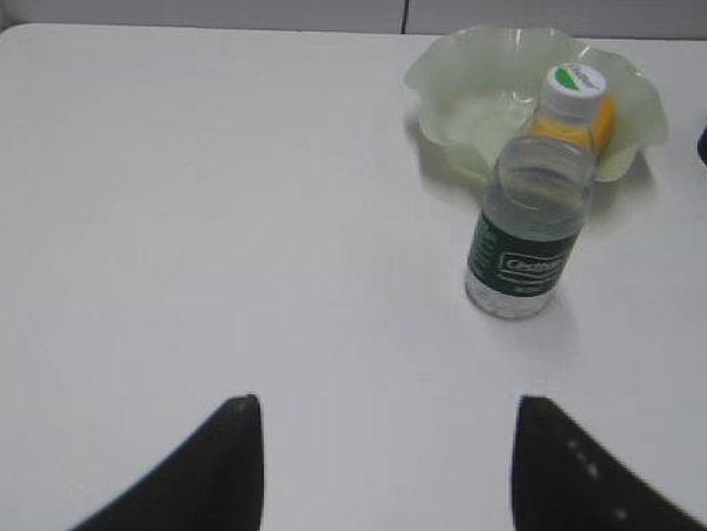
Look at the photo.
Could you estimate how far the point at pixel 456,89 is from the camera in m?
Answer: 0.598 m or so.
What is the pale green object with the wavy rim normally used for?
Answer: It is normally used for holding food such as fruit or snacks.
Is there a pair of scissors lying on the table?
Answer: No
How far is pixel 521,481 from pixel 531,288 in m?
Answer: Approximately 0.324 m.
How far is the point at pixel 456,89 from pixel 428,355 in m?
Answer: About 0.278 m, straight-line.
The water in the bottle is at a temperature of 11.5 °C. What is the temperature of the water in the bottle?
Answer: 11.5 °C
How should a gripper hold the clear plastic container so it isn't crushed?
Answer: Grip its sides gently
